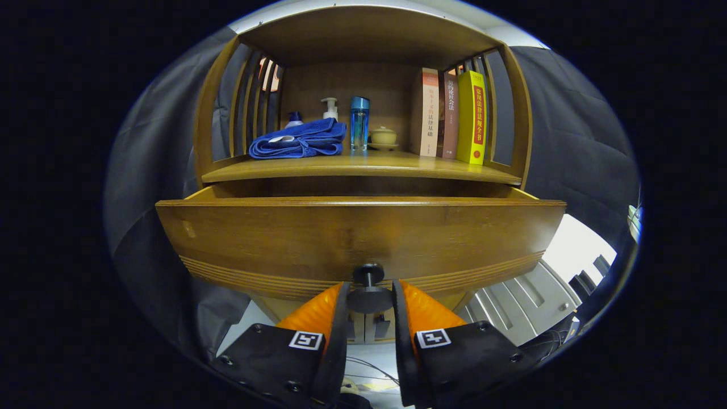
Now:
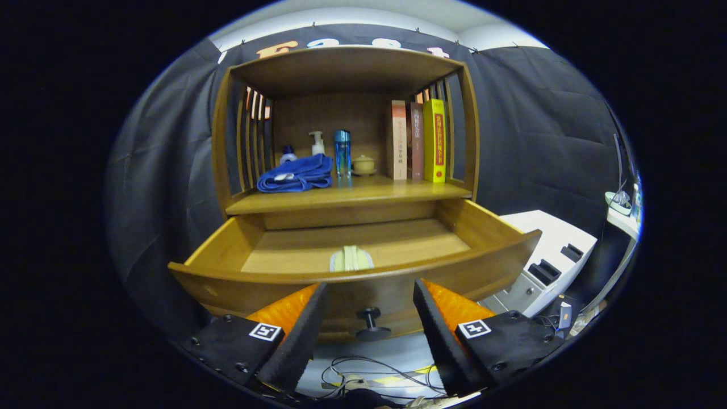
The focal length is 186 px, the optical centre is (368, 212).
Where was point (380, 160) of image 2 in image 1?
[404, 135]
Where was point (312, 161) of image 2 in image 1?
[320, 124]
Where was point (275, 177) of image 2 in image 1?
[270, 140]
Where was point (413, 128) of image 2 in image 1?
[447, 99]
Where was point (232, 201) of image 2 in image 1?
[212, 168]
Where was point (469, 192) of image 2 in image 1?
[518, 178]
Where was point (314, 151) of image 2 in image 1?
[325, 117]
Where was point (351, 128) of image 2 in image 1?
[372, 96]
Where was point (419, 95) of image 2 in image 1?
[451, 71]
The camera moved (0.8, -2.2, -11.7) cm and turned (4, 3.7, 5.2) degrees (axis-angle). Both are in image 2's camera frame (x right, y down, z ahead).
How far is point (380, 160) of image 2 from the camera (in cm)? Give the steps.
Match in image 1: (404, 135)
Lens distortion: too large to triangulate
Depth by eye: about 70.8 cm
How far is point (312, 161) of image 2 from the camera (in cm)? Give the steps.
Match in image 1: (320, 124)
Lens distortion: too large to triangulate
Depth by eye: about 48.4 cm
